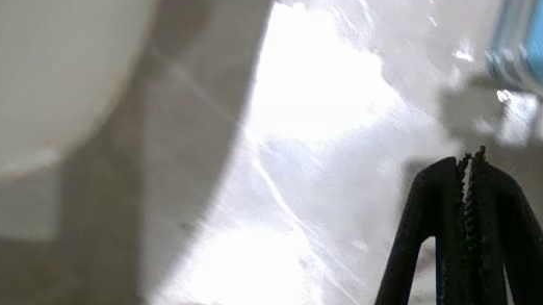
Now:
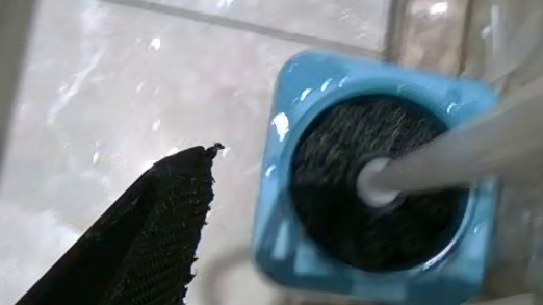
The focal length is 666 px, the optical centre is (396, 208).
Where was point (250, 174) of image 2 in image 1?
[483, 6]
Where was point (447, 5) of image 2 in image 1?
out of view
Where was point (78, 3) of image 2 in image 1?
out of view
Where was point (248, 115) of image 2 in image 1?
out of view
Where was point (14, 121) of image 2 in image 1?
out of view
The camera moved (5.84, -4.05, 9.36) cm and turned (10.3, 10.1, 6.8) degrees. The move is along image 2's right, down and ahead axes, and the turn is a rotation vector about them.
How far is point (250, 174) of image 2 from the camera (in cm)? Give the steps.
In image 1: (483, 6)
Lens distortion: small
Without the rotation = (483, 6) rotated by (-10.3, -10.1, -6.8) degrees = (347, 130)
Shift in x = 347 − 250 = 97 px
Pixels from centre = 347 − 396 = -49 px
Depth = (focal length × move right − pixels from centre × move ahead) / shift = (666 × 5.84 − (-49) × 9.36) / 97 = (3889.44 − (-458.64)) / 97 = 4348.08 / 97 = 44.8 cm
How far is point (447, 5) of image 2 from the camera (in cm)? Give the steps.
In image 1: out of view, so can't triangulate
Estimated depth ≈ 42.5 cm
